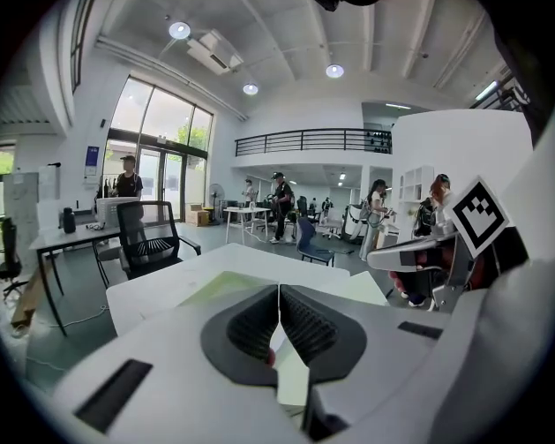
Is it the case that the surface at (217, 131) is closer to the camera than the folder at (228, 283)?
No
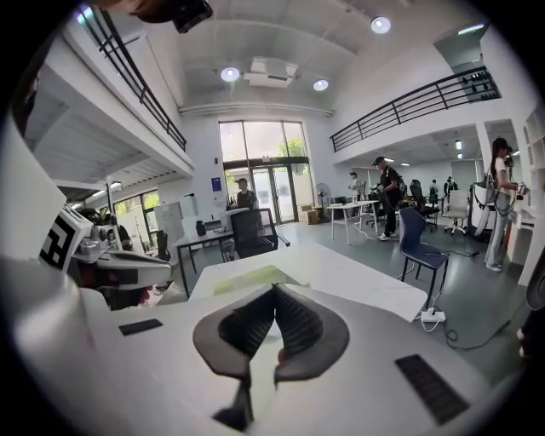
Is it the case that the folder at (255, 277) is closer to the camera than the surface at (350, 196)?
Yes
